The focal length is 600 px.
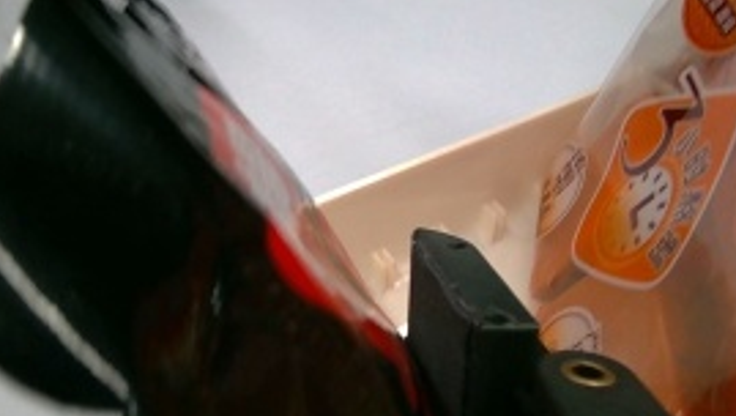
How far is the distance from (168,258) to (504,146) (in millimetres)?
188

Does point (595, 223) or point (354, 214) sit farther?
point (354, 214)

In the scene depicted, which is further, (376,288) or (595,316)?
(376,288)

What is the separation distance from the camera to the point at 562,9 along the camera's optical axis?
15.08 inches

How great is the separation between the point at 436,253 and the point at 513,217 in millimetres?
160

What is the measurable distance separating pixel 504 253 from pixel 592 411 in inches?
7.11

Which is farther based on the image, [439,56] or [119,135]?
[439,56]

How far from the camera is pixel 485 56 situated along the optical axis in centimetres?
35.0

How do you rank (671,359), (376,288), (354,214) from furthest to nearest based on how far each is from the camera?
(376,288) > (354,214) > (671,359)

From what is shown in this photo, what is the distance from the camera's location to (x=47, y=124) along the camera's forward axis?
0.042 meters

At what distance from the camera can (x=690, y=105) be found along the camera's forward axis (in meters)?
0.156

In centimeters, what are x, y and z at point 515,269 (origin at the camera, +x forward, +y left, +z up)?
(23.8, -5.7, -2.4)

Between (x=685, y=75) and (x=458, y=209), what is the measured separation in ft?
0.288

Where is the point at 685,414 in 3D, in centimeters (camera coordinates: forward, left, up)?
(11.9, -6.0, -4.0)

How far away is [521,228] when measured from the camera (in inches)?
9.74

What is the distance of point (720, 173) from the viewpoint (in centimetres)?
13.3

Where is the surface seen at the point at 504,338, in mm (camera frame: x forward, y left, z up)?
(73, -16, -16)

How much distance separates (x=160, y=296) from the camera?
0.049m

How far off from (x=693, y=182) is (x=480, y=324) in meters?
0.091

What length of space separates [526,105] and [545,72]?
0.032 metres

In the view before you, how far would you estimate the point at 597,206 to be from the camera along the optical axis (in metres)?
0.176

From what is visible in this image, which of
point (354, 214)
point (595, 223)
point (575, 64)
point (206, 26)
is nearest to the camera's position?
point (595, 223)

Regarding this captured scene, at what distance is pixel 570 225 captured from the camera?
0.611 feet
